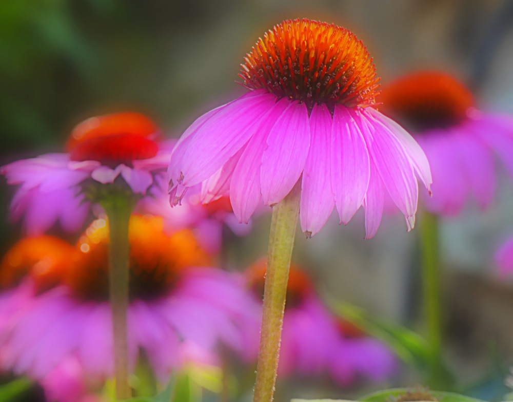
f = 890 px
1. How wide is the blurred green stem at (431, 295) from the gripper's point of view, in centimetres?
approximately 0.5 cm
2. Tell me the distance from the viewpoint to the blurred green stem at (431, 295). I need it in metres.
approximately 0.281 m
